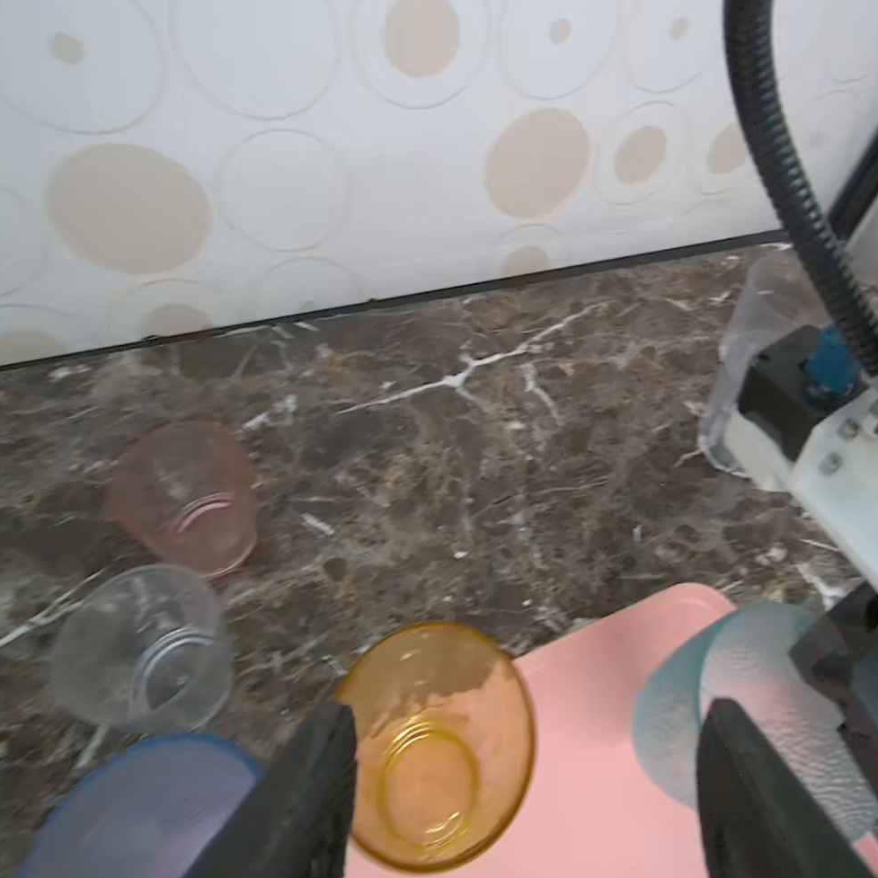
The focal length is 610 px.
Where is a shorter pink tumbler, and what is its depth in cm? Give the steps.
Pixel: (184, 501)
Edge pixels: (132, 446), (256, 543)
Size in pixels = sqrt((256 - 132)^2 + (543 - 446)^2) = 157 px
Real size ≈ 11.0 cm
Depth = focal length * real size / size in pixels = 610 * 11.0 / 157 = 42.7 cm
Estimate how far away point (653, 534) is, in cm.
46.3
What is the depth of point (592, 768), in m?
0.36
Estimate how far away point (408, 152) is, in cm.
50.7
